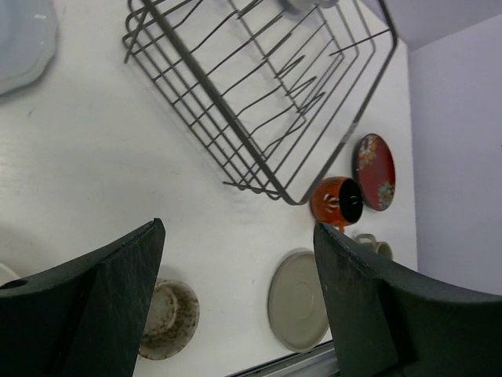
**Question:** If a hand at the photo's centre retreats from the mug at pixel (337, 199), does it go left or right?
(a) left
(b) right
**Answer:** (a)

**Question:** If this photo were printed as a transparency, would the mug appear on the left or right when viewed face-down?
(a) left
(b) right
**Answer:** (a)

